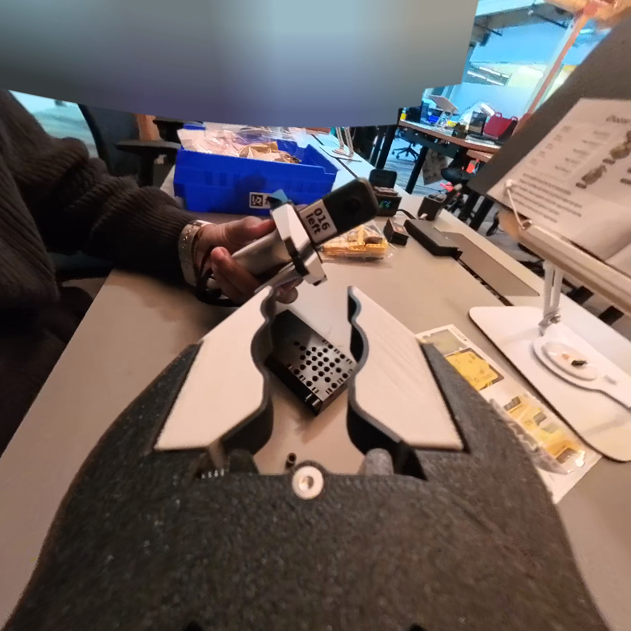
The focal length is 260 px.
The blue bin at (252,184) lies at a distance from the spot at pixel (276,418) of about 41.8 centimeters.
The black perforated plate at (307,362) is at a depth of 25.2 centimeters.
The direct distance between the black perforated plate at (307,362) and the leaflet at (471,368) works out to 20.5 centimeters.
From the lens, the spot at pixel (569,80) is about 33.4 centimeters away.
The camera's distance to the blue bin at (252,184) comes out to 47.9 centimeters.
When the leaflet at (471,368) and the document stand at (551,297) are compared by distance to the camera, the closer is the leaflet.
The depth of the spot at pixel (422,257) is 52.5 centimeters.
The spot at pixel (276,418) has a depth from the camera of 22.8 centimeters.
